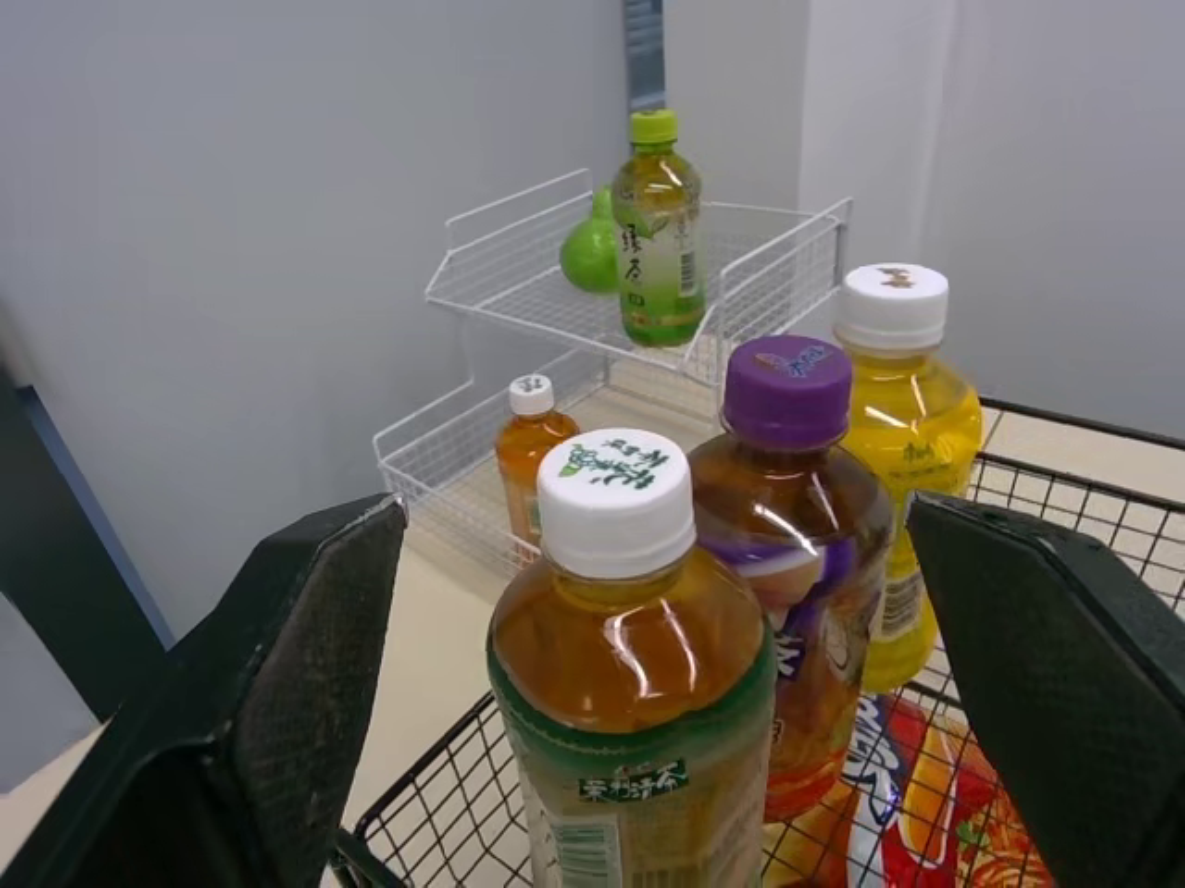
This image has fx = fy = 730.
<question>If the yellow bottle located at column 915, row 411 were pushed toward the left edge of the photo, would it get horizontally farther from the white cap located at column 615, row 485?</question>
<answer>no</answer>
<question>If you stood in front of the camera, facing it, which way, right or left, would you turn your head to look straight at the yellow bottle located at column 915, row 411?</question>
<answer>left</answer>
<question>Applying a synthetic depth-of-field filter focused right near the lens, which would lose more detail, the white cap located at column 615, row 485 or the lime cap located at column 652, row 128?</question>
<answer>the lime cap</answer>
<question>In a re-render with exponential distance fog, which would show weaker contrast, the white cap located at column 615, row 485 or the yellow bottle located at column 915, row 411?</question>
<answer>the yellow bottle</answer>
